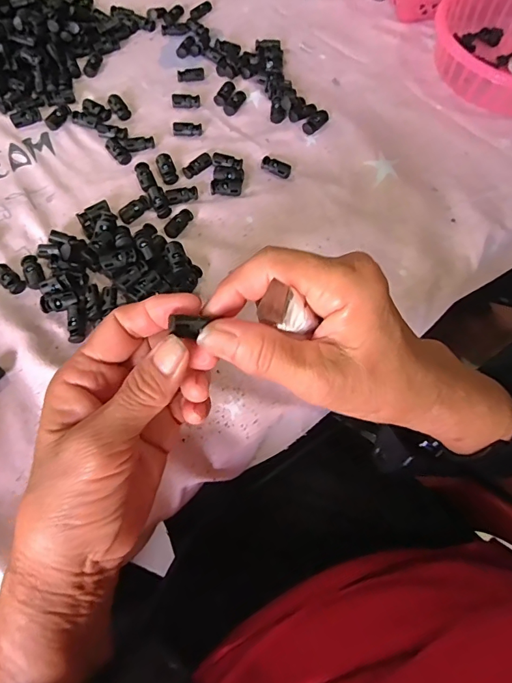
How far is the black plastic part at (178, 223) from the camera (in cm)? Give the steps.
Edge pixels: (190, 210), (166, 236)
True size ≈ 2.9 cm
Size in the image = √((190 - 166)² + (236 - 210)²) = 35 px
Focal length ≈ 430 px
Depth = focal length × true size / size in the image = 430 × 2.9 / 35 = 35.6 cm
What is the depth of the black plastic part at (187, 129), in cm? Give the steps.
Edge pixels: (172, 129), (202, 130)
True size ≈ 2.9 cm
Size in the image = √((202 - 172)² + (130 - 129)²) = 30 px
Depth = focal length × true size / size in the image = 430 × 2.9 / 30 = 41.6 cm
